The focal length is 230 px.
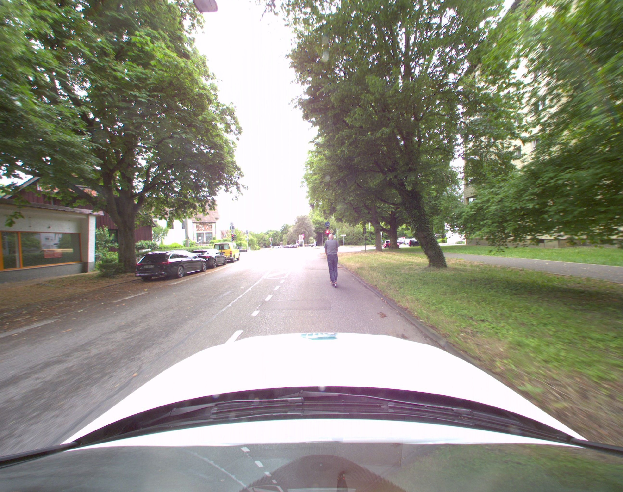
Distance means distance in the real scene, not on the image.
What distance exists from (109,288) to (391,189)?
12.2m

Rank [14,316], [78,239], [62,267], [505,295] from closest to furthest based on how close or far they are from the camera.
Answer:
[505,295]
[14,316]
[62,267]
[78,239]

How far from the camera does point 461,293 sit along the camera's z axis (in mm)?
5576

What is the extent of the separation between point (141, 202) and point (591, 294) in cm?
1816

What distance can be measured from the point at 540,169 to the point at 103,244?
24301mm

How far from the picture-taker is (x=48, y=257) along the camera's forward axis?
15293mm

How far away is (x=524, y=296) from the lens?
507 cm

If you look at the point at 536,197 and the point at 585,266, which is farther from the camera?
the point at 585,266

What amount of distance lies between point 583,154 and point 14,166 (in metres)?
11.0

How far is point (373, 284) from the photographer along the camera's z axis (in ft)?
25.8

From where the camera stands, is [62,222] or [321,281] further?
[62,222]

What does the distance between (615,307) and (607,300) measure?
0.60m

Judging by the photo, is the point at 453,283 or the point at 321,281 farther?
the point at 321,281

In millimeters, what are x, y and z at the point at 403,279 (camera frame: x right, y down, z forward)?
(2873, 1146, 7649)

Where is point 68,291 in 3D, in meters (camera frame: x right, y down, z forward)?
(-9.45, 1.78, 8.89)

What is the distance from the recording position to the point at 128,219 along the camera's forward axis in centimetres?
1250

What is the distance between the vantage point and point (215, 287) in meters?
8.61

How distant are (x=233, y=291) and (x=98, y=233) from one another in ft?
55.4

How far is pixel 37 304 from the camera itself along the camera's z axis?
6950 mm

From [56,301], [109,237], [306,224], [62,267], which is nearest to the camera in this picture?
[56,301]

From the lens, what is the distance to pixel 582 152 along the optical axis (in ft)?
11.9

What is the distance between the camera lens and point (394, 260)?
45.8 ft

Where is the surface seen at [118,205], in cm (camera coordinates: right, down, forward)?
(-1038, -203, 1227)
